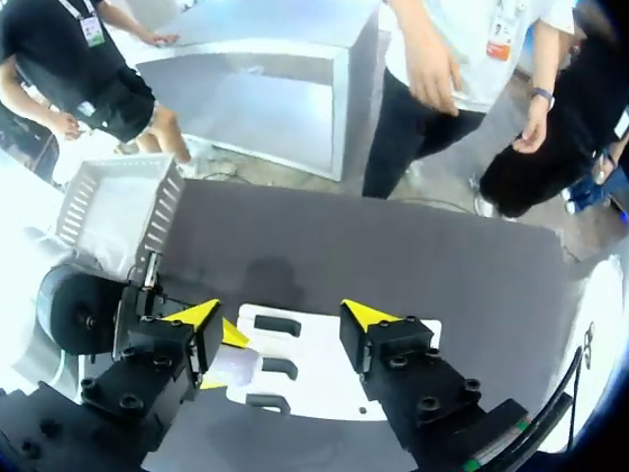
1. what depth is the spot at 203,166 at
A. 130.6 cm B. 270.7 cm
A. 130.6 cm
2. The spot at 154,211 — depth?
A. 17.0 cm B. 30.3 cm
B. 30.3 cm
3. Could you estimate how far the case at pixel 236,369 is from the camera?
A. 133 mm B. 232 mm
A. 133 mm
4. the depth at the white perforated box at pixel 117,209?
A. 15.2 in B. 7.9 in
A. 15.2 in
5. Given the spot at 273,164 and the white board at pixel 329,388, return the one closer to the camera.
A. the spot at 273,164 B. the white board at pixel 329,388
B. the white board at pixel 329,388
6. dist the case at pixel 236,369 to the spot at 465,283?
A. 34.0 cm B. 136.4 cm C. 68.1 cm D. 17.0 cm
A. 34.0 cm
